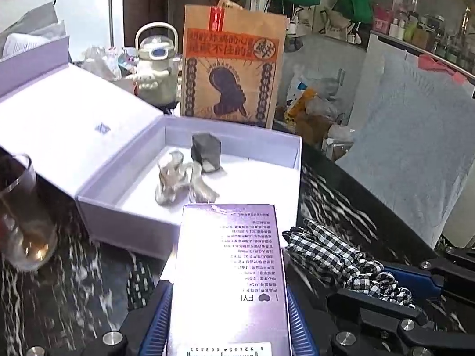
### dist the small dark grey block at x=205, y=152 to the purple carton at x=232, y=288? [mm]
279 millimeters

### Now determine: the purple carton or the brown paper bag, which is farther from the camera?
the brown paper bag

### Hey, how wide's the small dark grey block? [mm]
43 millimeters

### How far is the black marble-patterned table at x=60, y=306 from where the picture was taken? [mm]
221 millimeters

